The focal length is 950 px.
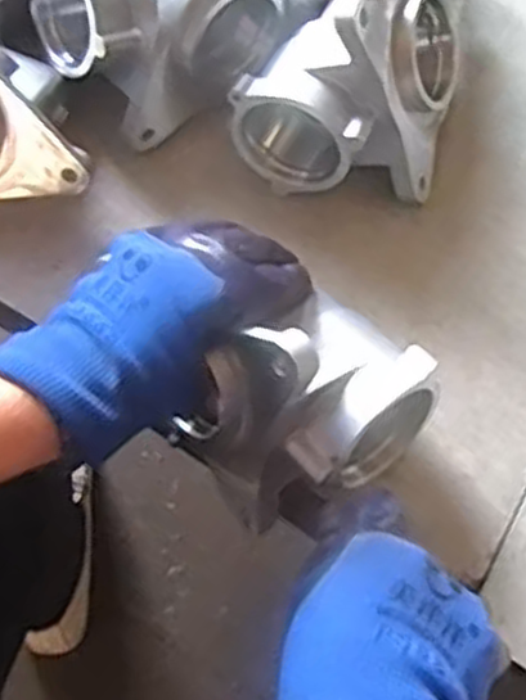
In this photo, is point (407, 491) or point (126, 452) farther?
point (126, 452)

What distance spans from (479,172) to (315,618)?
12.03 inches

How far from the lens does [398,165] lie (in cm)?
55.3

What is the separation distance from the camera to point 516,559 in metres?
0.501

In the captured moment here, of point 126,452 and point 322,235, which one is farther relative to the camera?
point 126,452

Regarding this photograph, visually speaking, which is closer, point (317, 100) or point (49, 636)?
point (317, 100)

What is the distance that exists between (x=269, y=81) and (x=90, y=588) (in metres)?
0.563

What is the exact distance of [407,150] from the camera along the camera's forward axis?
1.822ft

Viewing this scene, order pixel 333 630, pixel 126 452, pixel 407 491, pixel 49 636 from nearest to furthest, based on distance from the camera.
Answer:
pixel 333 630 < pixel 407 491 < pixel 49 636 < pixel 126 452

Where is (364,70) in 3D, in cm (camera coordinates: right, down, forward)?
(5.6, -15.3, 50.5)

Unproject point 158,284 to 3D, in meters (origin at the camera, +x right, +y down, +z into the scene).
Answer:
(-0.047, -0.030, 0.429)

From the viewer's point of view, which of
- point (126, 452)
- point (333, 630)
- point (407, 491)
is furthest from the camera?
point (126, 452)

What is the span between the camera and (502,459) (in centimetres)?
52.2

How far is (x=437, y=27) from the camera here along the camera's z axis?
554mm

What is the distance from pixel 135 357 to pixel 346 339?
0.106 meters

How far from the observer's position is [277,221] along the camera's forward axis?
57.4cm

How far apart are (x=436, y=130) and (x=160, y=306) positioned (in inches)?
9.83

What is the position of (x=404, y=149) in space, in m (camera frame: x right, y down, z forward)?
(0.082, -0.117, 0.544)

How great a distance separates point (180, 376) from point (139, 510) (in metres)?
0.532

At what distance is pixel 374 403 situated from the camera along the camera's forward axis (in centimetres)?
45.1

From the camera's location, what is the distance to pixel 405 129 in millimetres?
542

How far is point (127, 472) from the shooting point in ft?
3.114

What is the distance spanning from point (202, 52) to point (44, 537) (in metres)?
0.325
